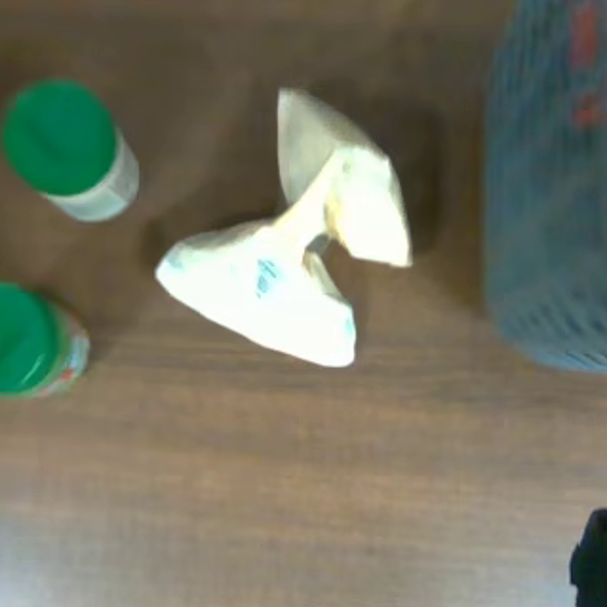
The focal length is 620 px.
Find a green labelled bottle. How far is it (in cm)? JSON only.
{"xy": [67, 151], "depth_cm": 37.6}
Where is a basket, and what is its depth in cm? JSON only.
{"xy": [600, 303], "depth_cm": 22.2}
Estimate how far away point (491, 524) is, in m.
0.415
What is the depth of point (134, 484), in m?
0.429
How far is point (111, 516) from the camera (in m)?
0.427
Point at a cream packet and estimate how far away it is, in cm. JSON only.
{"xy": [242, 273], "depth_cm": 38.4}
